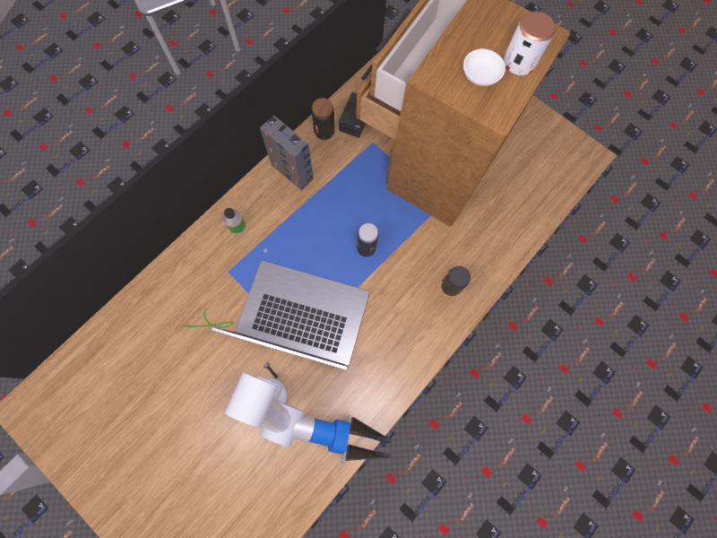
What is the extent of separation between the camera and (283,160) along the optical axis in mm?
1416

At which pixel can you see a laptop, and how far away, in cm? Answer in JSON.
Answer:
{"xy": [302, 315], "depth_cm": 139.8}

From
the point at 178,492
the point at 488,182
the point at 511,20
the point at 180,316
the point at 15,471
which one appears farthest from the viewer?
the point at 15,471

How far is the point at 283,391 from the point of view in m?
1.31

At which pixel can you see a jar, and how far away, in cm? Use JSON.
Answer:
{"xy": [455, 281], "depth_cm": 133.1}

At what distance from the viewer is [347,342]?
1.38m

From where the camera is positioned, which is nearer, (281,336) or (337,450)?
(337,450)

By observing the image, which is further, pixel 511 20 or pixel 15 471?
pixel 15 471

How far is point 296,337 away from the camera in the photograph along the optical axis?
1378mm

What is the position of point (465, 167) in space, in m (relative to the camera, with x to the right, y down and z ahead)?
(0.270, -0.257, 1.171)

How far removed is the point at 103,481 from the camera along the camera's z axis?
1269 millimetres

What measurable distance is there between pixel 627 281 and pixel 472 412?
42.93 inches

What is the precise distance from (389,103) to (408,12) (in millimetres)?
236

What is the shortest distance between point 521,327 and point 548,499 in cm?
79.9

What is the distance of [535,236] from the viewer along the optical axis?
1.50 m

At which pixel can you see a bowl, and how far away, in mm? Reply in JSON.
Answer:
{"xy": [484, 67], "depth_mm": 1037}

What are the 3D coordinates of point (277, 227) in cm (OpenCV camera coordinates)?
(-26.0, -13.4, 148.7)

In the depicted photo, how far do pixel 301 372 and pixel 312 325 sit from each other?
0.14 metres

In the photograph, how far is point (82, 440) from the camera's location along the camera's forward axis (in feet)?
4.25

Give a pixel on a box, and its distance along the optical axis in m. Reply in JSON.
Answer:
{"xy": [288, 152], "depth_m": 1.328}

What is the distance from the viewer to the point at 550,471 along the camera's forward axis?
2.18 m
